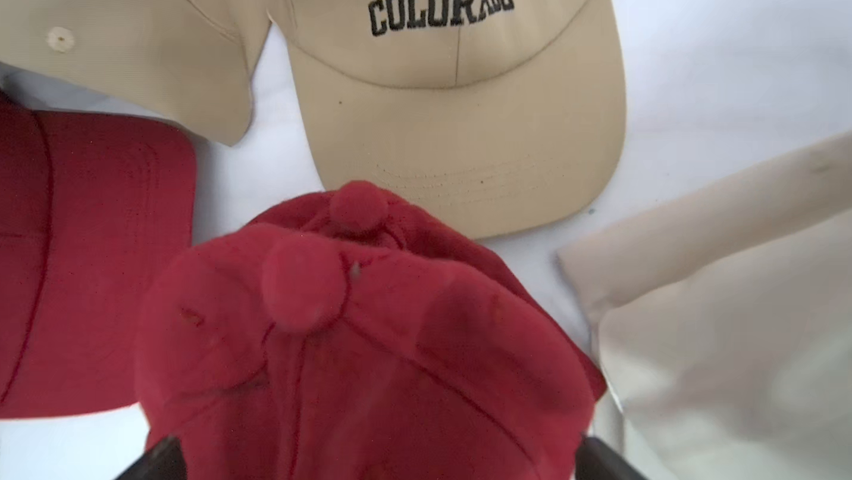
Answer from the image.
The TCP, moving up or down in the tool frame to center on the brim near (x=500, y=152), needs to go 34mm up.
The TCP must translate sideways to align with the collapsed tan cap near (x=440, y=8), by 25mm right.
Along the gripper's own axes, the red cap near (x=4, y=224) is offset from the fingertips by 175mm left, 9mm up and 104mm forward.
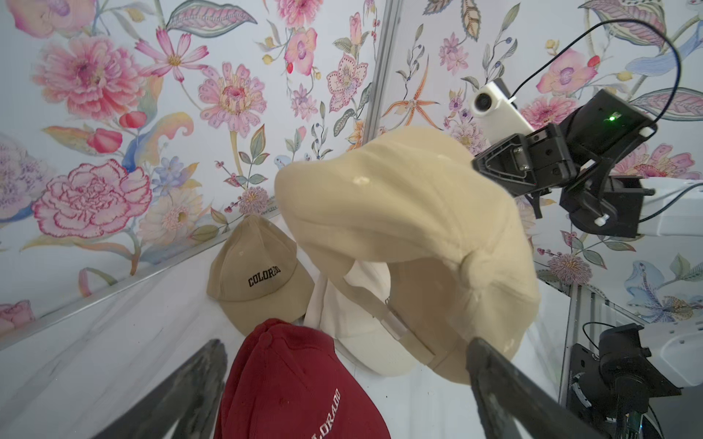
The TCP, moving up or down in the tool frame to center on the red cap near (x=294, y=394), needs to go 210mm down.
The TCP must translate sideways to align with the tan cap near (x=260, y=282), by 169mm left.
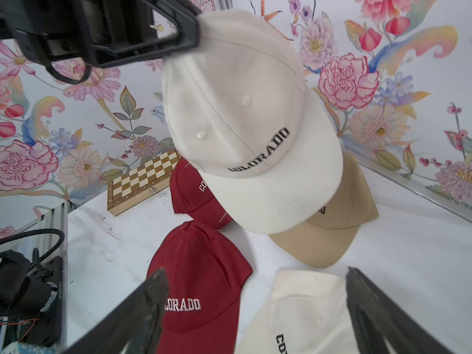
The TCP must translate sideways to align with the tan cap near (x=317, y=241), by 116mm right.
